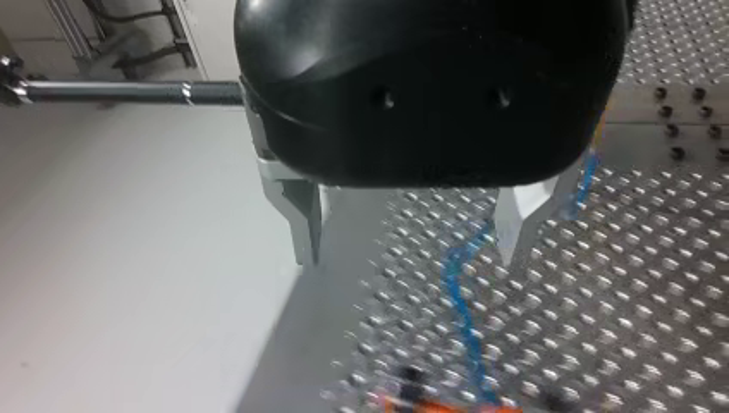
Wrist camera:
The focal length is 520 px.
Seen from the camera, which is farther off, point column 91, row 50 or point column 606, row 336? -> point column 91, row 50
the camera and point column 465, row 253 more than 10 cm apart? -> yes
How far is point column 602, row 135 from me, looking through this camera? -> 43 cm
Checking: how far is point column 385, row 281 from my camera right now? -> 34 cm
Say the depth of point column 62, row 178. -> 172 cm
